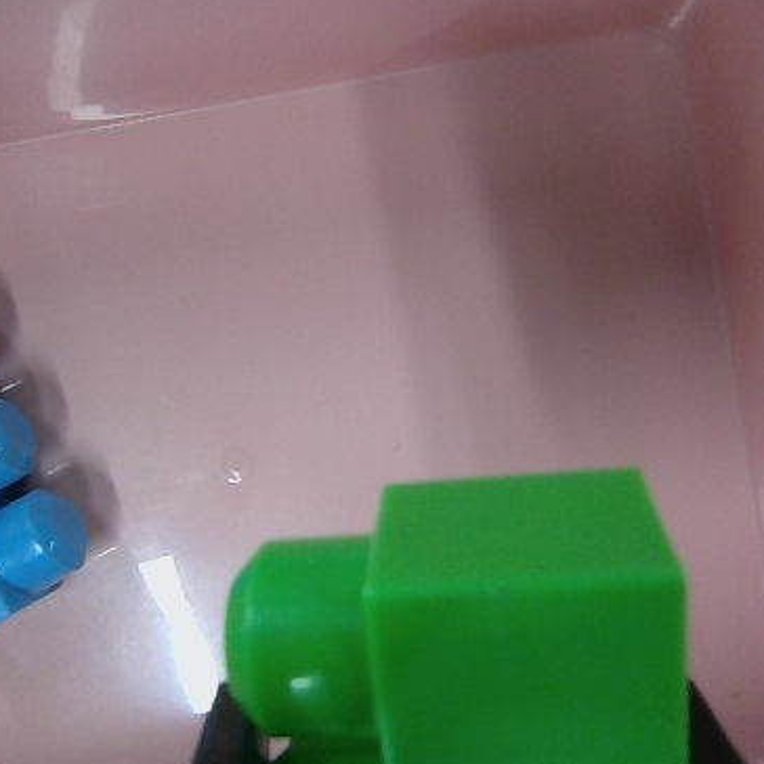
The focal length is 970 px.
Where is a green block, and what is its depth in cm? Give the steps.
Position in the image: (471, 670)
Edges: (229, 674), (685, 674)
Apparent size = 685 - 229 = 456 px
True size ≈ 6.2 cm
Distance = focal length · true size / apparent size = 970 · 6.2 / 456 = 13.2 cm
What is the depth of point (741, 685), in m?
0.279
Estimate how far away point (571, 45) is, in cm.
28.1
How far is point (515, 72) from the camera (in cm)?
28.3
